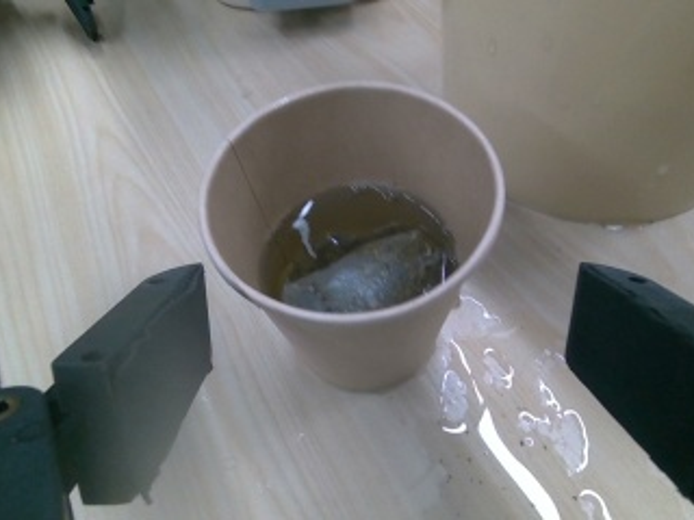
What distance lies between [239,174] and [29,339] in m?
0.130

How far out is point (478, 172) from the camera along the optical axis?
123mm

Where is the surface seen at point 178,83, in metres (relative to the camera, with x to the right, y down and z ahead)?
(-0.099, -0.104, 0.275)

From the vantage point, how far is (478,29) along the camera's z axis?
166mm

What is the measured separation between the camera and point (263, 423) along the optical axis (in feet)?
0.543

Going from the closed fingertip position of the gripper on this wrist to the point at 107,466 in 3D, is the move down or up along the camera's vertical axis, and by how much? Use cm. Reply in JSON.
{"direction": "down", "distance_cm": 2.3}

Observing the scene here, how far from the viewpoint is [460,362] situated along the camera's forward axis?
0.563 feet

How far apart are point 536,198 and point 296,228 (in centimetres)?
10.7

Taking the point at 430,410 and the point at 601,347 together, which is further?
the point at 430,410

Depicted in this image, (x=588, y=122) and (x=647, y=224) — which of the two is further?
(x=647, y=224)

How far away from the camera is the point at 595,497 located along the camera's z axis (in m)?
0.145

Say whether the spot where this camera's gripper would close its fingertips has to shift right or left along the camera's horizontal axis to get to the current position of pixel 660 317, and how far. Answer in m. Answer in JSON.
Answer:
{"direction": "right", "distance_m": 0.042}

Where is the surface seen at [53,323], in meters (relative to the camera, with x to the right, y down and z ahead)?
(-0.122, 0.027, 0.194)

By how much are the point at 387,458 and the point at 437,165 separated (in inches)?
3.78

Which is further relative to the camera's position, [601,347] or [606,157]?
[606,157]

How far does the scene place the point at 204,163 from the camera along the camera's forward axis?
0.237 metres

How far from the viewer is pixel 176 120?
0.257m

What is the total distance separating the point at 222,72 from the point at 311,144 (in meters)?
0.164

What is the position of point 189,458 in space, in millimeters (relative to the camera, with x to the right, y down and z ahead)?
(-54, 68, 161)

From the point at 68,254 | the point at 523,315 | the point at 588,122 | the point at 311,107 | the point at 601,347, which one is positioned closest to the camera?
the point at 601,347

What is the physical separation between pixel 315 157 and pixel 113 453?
4.12 inches

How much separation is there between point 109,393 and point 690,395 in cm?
8.3

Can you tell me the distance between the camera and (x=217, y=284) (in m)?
0.198

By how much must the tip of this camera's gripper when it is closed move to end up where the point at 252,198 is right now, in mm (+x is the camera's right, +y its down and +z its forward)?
(-36, -25, 27)

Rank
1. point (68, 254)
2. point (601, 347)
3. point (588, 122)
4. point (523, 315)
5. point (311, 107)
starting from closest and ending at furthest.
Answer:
point (601, 347) → point (311, 107) → point (588, 122) → point (523, 315) → point (68, 254)

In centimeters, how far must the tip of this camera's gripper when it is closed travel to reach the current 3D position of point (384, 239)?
3.8

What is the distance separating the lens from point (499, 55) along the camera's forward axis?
16.3 cm
